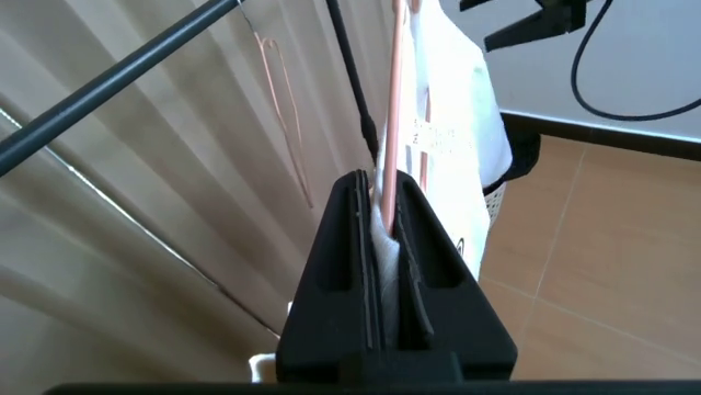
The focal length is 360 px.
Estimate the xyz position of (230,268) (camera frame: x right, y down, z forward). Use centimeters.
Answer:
(-38.8, 22.5, 115.1)

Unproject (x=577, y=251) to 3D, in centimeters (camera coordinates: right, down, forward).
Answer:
(86.0, 19.9, 133.3)

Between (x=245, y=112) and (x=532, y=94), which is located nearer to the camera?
(x=245, y=112)

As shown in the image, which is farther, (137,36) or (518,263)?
(518,263)

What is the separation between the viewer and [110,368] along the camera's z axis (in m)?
0.91

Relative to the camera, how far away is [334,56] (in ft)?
4.04

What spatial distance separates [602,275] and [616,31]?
0.89 meters

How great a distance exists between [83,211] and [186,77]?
1.242ft

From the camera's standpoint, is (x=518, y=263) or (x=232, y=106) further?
(x=518, y=263)

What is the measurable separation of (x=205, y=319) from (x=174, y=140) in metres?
0.58

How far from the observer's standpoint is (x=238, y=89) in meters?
0.97

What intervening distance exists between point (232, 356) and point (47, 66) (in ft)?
3.44

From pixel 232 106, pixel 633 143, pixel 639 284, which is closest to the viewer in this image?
pixel 232 106

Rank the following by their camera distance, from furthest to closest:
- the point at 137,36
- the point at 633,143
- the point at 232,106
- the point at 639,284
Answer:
the point at 633,143 → the point at 639,284 → the point at 232,106 → the point at 137,36

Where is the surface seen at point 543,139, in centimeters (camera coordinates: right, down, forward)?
(94.2, -28.8, 171.9)

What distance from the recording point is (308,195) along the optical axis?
1.36m

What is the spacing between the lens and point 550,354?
114.9 cm

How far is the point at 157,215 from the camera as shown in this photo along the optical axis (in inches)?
35.11

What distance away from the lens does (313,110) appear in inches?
48.98

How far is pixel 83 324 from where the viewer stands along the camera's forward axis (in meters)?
0.82

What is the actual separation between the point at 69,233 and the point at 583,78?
1815mm

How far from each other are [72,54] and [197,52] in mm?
262

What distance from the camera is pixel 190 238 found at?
989mm
